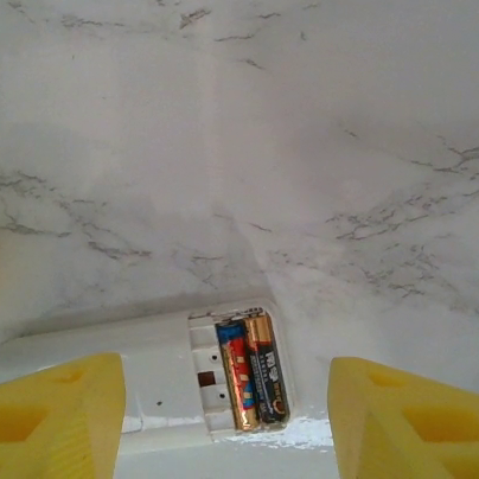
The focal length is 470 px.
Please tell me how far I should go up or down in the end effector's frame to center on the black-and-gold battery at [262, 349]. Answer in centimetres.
down 6.1 cm
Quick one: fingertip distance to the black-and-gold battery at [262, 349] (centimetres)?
9.8 cm
